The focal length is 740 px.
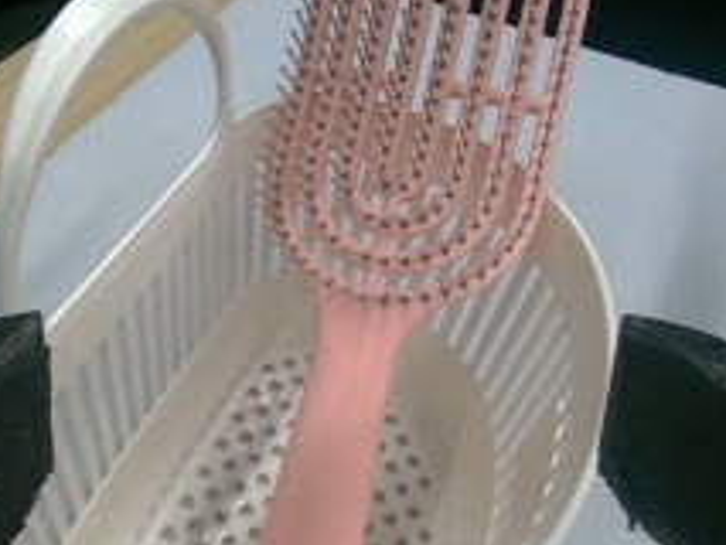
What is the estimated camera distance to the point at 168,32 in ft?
1.503

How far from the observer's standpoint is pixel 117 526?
20.8cm

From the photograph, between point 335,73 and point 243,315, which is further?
point 243,315

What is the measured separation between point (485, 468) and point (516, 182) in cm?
8.5

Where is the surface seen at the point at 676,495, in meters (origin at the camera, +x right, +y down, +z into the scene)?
(0.035, 0.025, 0.088)

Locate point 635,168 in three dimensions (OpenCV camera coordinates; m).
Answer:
(0.136, -0.052, 0.400)

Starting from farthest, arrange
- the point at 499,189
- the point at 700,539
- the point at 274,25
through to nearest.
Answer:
the point at 274,25 > the point at 499,189 > the point at 700,539

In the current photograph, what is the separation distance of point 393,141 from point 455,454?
0.102 m

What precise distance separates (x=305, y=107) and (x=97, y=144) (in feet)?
0.630

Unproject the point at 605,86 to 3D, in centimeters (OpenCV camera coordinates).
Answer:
(13.5, -10.5, 44.9)

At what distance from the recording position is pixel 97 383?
0.174 metres

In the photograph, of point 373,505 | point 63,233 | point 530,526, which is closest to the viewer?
point 530,526

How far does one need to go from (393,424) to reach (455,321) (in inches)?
1.75

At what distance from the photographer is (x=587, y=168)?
1.292ft

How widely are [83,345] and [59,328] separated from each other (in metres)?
0.013

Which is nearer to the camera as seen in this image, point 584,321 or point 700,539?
point 700,539

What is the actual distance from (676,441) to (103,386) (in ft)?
0.440

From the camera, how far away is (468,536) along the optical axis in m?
0.215

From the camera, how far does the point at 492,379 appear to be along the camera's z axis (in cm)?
22.3

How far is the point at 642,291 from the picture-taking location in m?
0.337

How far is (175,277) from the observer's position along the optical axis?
0.652ft

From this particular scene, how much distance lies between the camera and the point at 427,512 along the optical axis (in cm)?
23.0

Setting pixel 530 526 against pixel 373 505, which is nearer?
pixel 530 526
